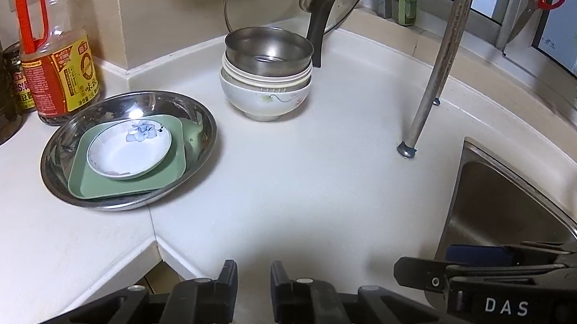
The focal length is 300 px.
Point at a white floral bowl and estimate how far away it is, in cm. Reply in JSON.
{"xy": [259, 106], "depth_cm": 36.6}
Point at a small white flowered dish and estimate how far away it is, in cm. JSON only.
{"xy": [125, 151], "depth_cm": 34.7}
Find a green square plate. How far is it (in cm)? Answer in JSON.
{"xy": [86, 184], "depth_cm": 30.9}
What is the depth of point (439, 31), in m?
0.54
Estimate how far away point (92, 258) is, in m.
0.26
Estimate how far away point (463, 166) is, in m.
0.46
